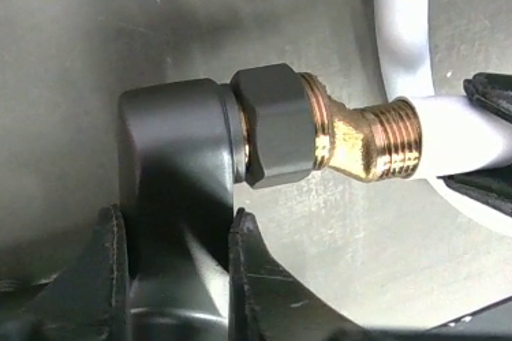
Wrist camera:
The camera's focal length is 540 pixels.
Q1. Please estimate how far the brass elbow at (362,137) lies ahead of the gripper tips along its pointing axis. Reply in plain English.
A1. Moving straight along its axis, the tool tip reaches the level of the brass elbow at (362,137) after 0.8 centimeters.

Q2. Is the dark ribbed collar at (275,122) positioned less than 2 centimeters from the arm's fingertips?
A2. No

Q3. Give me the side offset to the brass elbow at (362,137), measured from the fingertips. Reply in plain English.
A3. The side-to-side move that centers the gripper on the brass elbow at (362,137) is 4.3 centimeters to the right.

